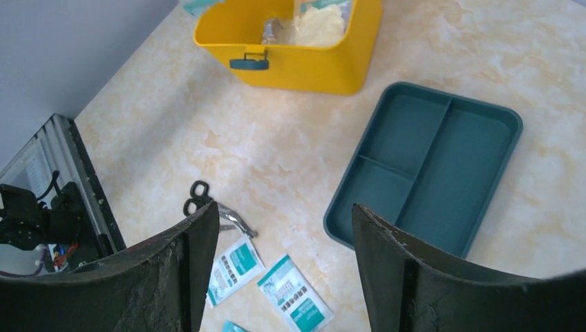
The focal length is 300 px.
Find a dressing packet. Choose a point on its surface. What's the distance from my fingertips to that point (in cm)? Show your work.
Where the fingertips would meet: at (285, 209), depth: about 14.9 cm
Dressing packet: at (304, 310), depth: about 38.0 cm
Ahead = object depth - fingertip depth = 38.0 - 14.9 = 23.1 cm
Right of the fingertips: about 1.8 cm
Down from the fingertips: about 16.2 cm
Total distance = sqrt(ahead^2 + right^2 + down^2) = sqrt(23.1^2 + 1.8^2 + 16.2^2) = 28.3 cm
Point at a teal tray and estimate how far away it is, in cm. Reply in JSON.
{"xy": [423, 173], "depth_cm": 36.5}
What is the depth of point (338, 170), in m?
0.409
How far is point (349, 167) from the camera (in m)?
0.375
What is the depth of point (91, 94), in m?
0.723
